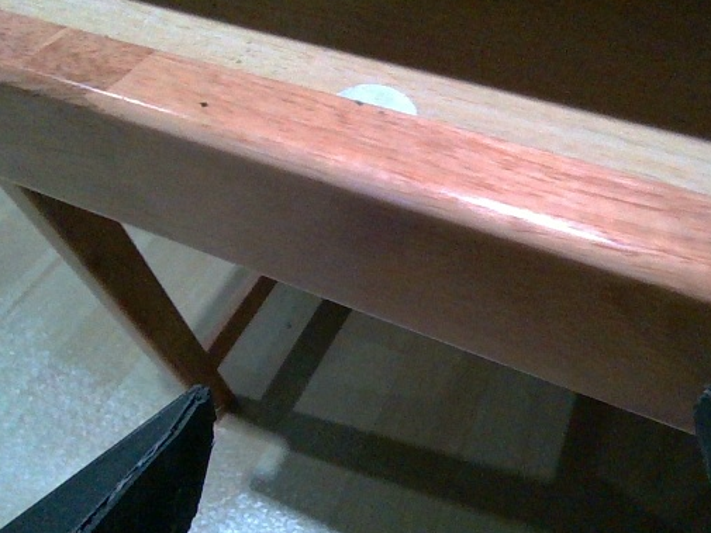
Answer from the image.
The gripper tips — how far from the pull-out tray at (418, 177)? Tell me briefly. That's about 0.041 m.
